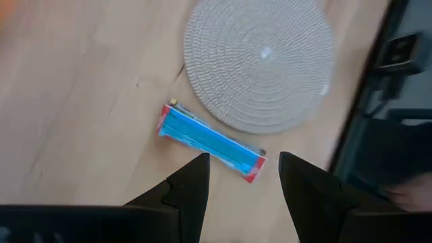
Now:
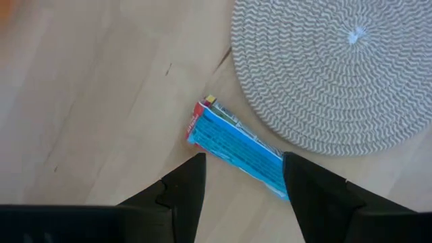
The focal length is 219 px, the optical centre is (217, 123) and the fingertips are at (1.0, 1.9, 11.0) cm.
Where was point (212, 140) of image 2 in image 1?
[178, 131]
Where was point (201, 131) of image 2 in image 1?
[169, 125]
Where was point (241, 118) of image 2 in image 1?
[196, 113]
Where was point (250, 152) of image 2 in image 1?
[208, 137]
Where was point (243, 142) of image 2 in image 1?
[202, 131]
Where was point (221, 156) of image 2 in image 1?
[185, 142]
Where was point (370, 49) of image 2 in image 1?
[276, 61]
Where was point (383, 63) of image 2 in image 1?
[284, 70]
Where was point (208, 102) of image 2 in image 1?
[172, 104]
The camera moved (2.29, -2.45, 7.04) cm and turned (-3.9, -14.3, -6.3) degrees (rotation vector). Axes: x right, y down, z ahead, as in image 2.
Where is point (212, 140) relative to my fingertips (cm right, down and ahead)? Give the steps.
Same point in image 1: (178, 131)
Lens distortion: small
Without the rotation = (178, 131) rotated by (3.9, 14.3, 6.3) degrees = (233, 115)
Disparity in y = 115 − 140 = -25 px
Pixels from centre = 115 − 123 = -8 px
Depth = (focal length × move down − pixels from centre × move ahead) ÷ disparity = (219 × (-2.45) − (-8) × 7.04) ÷ (-25) = (-536.55 − (-56.32)) ÷ (-25) = -480.23 ÷ (-25) = 19.2 cm
Right of the camera = (x − centre x) × depth ÷ focal length = (212 − 217) × 19.2 ÷ 219 = -0.4 cm
Down from the camera = (y − centre y) × depth ÷ focal length = (140 − 123) × 19.2 ÷ 219 = 1.5 cm
From the fingertips = (right, down, depth) − fingertips = (-0.4, 1.5, 19.2) − (1.0, 1.9, 11.0) = (-1.4, -0.4, 8.2) cm
Between the fingers? no
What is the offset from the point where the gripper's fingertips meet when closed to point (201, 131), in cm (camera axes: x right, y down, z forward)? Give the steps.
Same point in image 1: (169, 125)
Lens distortion: small
Without the rotation = (169, 125) rotated by (3.9, 14.3, 6.3) degrees = (225, 108)
Disparity in x = 225 − 201 = 24 px
Pixels from centre = 225 − 217 = 8 px
Depth = (focal length × move right − pixels from centre × move ahead) ÷ disparity = (219 × 2.29 − 8 × 7.04) ÷ 24 = (501.51 − 56.32) ÷ 24 = 445.19 ÷ 24 = 18.5 cm
Right of the camera = (x − centre x) × depth ÷ focal length = (201 − 217) × 18.5 ÷ 219 = -1.4 cm
Down from the camera = (y − centre y) × depth ÷ focal length = (131 − 123) × 18.5 ÷ 219 = 0.7 cm
From the fingertips = (right, down, depth) − fingertips = (-1.4, 0.7, 18.5) − (1.0, 1.9, 11.0) = (-2.4, -1.2, 7.5) cm
Between the fingers? no
